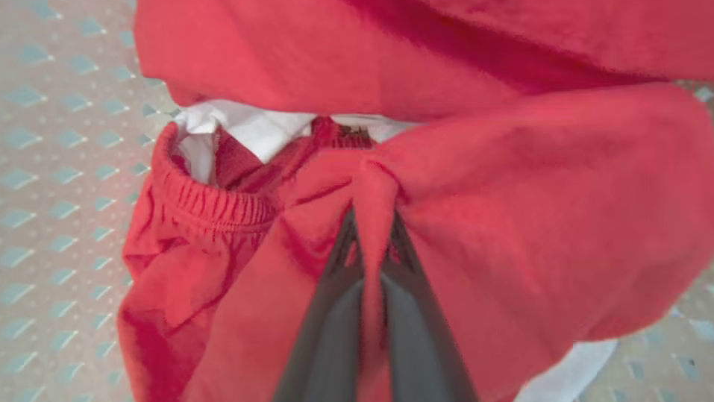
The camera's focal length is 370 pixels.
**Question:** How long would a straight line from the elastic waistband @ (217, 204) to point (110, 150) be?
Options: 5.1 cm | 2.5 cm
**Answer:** 5.1 cm

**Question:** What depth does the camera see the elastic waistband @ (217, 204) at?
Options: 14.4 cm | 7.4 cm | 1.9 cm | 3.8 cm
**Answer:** 14.4 cm

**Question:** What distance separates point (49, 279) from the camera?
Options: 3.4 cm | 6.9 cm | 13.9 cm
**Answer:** 13.9 cm

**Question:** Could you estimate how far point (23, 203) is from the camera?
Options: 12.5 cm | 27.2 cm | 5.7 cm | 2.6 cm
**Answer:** 12.5 cm

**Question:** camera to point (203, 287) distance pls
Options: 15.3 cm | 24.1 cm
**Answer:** 15.3 cm

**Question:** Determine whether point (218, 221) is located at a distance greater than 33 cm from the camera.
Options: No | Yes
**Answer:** No

